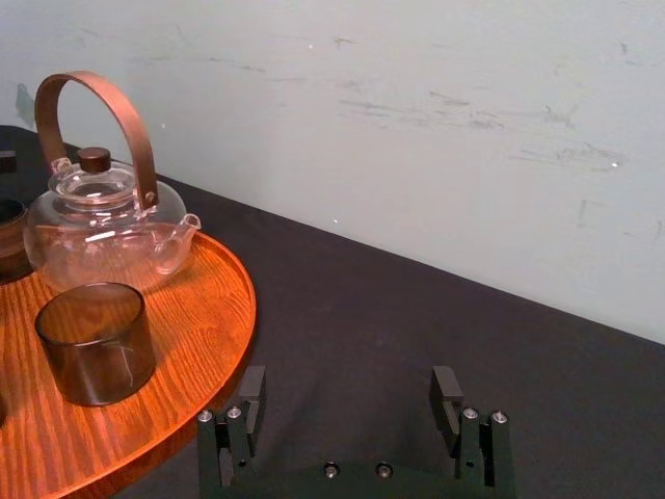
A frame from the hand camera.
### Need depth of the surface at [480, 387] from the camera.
33.7 cm

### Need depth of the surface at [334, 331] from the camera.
37.9 cm

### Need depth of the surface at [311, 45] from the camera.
45.2 cm

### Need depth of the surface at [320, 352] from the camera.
35.2 cm

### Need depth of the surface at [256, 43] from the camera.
48.0 cm

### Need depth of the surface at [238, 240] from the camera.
49.8 cm

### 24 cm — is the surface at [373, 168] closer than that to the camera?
no

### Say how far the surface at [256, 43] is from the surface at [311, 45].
7.4 cm

